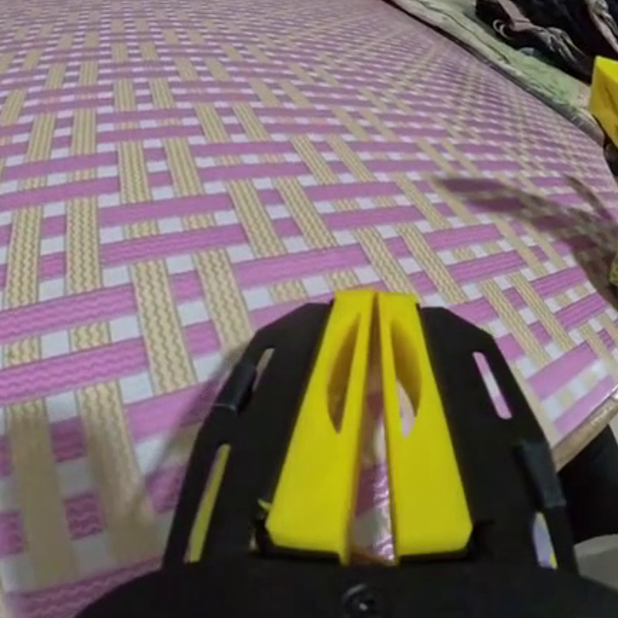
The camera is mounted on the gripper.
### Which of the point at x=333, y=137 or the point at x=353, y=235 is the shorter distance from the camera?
point at x=353, y=235

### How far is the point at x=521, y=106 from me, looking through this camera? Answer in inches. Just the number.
21.2

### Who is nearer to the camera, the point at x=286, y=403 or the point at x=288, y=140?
point at x=286, y=403

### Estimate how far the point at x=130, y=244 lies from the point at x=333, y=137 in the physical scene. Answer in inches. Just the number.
6.7

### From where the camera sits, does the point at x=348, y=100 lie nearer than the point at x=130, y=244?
No.

